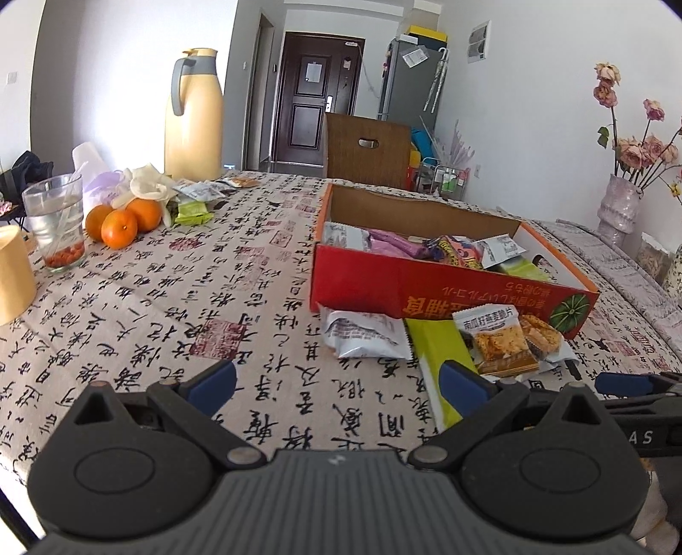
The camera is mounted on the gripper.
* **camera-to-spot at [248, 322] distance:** 27.1 centimetres
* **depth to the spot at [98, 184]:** 37.8 centimetres
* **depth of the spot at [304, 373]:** 23.1 centimetres
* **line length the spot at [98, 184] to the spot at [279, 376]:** 43.1 centimetres
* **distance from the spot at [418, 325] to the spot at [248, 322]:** 14.9 centimetres
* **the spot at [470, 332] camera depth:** 26.4 centimetres
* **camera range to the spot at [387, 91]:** 270.2 centimetres
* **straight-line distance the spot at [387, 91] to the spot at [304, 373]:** 319.5 centimetres
